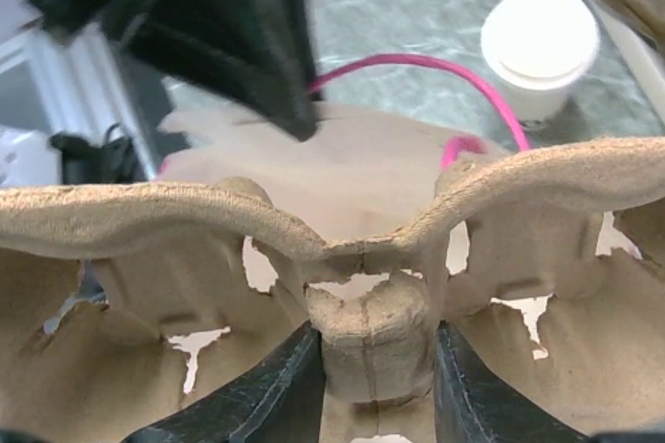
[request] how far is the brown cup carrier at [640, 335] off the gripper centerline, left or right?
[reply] 7.0 centimetres to the right
